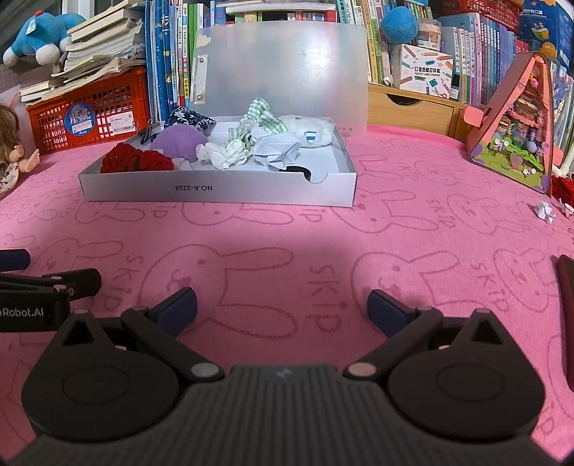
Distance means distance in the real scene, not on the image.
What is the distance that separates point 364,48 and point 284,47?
0.460 feet

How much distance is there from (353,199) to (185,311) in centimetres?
17.8

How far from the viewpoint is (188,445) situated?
3.3 cm

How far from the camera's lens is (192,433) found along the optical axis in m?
0.036

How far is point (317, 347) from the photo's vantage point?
13.4 cm

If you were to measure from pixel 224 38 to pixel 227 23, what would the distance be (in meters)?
0.038

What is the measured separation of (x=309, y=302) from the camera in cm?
15.9

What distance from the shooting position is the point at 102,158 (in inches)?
10.63

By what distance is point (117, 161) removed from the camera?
9.24 inches

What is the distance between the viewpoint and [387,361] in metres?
0.060

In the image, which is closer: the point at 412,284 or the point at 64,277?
the point at 64,277

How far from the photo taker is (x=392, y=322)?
0.106 metres

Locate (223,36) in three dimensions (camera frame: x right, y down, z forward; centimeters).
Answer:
(-11.4, -35.7, 38.3)

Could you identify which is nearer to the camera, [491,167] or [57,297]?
[57,297]

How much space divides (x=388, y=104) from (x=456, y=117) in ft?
0.519

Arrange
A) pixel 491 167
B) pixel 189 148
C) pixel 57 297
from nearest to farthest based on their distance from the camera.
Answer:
pixel 57 297, pixel 189 148, pixel 491 167

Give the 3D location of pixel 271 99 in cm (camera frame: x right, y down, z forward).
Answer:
(-2.6, -23.1, 42.5)

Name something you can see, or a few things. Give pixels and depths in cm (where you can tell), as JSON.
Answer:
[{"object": "grey document box", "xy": [219, 188], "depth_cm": 23.2}, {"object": "white plush", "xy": [309, 132], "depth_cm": 34.3}, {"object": "blue plush toy", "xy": [38, 35]}, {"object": "white crumpled cloth", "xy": [226, 152], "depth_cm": 29.8}, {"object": "purple pompom", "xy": [181, 143], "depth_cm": 31.2}, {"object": "green checked cloth", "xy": [264, 114], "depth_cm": 31.8}]
